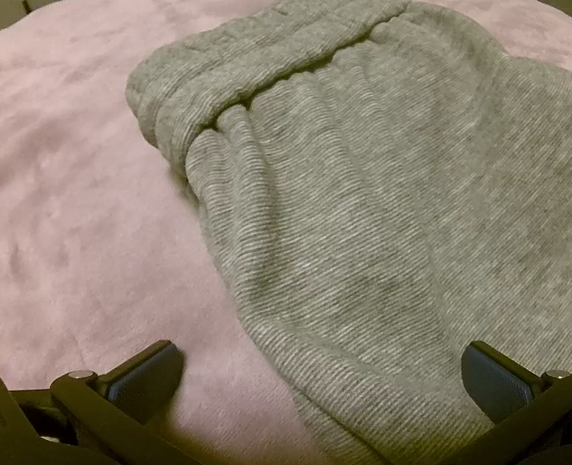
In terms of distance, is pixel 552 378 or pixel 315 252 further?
pixel 315 252

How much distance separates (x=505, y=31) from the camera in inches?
11.75

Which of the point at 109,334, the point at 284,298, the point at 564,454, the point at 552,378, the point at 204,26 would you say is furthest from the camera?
the point at 204,26

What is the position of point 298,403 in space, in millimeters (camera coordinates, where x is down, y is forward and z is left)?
(51, 126, -3)

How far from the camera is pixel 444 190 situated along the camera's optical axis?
0.160 metres

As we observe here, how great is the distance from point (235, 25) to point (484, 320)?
152 millimetres

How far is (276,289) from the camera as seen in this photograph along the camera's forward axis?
0.392ft

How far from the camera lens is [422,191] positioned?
0.509 ft

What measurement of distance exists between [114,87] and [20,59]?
124 mm

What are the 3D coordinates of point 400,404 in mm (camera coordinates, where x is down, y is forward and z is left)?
(43, 101, -28)

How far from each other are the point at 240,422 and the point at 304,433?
0.065 ft

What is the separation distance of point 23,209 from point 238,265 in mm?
141

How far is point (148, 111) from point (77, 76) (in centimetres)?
15.6

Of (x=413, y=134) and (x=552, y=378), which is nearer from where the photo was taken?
(x=552, y=378)

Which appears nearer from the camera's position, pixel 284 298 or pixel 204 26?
pixel 284 298

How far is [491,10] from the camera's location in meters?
0.322

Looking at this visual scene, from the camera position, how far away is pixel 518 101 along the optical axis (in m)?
0.162

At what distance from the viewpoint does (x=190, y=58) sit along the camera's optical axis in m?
0.159

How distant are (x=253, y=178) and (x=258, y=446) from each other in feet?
0.264

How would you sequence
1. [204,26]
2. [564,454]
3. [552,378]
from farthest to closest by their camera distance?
[204,26] → [552,378] → [564,454]

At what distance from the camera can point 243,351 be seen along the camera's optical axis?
14.2 centimetres

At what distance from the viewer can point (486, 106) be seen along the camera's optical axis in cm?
16.9

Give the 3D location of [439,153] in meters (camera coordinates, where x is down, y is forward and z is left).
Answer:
(-0.032, 0.167, -0.060)
